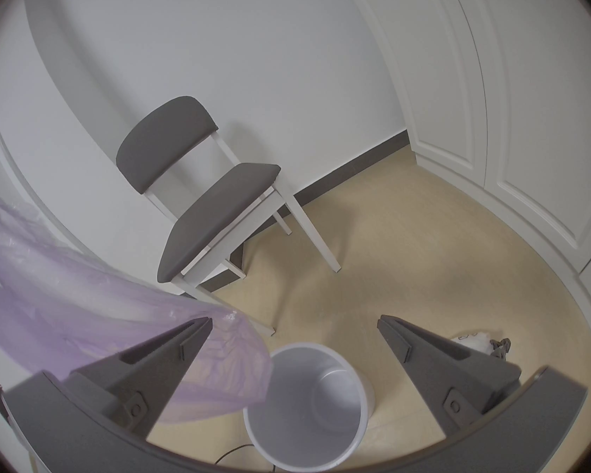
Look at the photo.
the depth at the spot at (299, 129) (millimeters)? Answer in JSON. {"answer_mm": 787}
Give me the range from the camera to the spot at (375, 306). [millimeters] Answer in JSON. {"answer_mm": 500}
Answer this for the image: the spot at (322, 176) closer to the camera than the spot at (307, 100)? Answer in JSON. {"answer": false}
